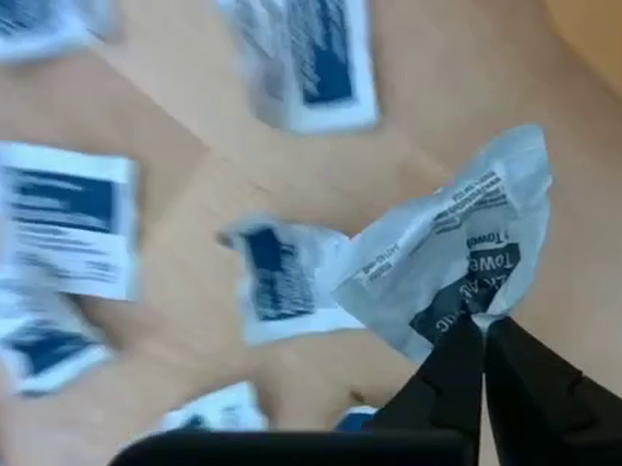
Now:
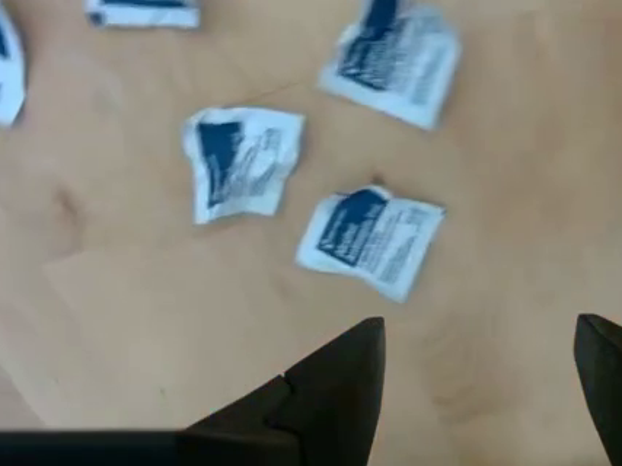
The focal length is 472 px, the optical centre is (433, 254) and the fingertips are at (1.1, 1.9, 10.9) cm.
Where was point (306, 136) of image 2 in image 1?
[264, 395]
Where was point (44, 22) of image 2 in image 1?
out of view
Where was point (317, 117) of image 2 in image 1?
[267, 370]
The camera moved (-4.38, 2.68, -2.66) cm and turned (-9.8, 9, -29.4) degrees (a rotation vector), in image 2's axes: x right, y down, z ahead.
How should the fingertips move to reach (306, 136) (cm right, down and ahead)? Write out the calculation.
In image 1: (264, 395)
Lens distortion: small
With the camera's turn undone = (264, 395) rotated by (9.8, -9, 29.4) degrees = (151, 197)
Parallax in x = 151 - 306 = -155 px
Pixels from centre = 151 - 433 = -282 px
Depth = (focal length × move right - pixels from centre × move ahead) / parallax = (472 × (-4.38) - (-282) × (-2.66)) / (-155) = (-2067.36 - 750.12) / (-155) = -2817.48 / (-155) = 18.2 cm
Right of the camera = (x - centre x) × depth / focal length = (306 - 433) × 18.2 / 472 = -4.9 cm
Down from the camera = (y - centre y) × depth / focal length = (136 - 254) × 18.2 / 472 = -4.5 cm
Offset = (right, down, depth) - fingertips = (-4.9, -4.5, 18.2) - (1.1, 1.9, 10.9) = (-6.0, -6.4, 7.3) cm
Is that point where the fingertips would close? no
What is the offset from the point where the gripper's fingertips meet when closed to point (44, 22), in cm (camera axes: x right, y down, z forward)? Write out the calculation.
In image 1: out of view, so can't triangulate
Depth ≈ 17.1 cm
Right of the camera ≈ -14.3 cm
Down from the camera ≈ -8.5 cm
Offset = (right, down, depth) - fingertips = (-14.3, -8.5, 17.1) - (1.1, 1.9, 10.9) = (-15.4, -10.4, 6.2) cm
Is that point where the fingertips would close? no
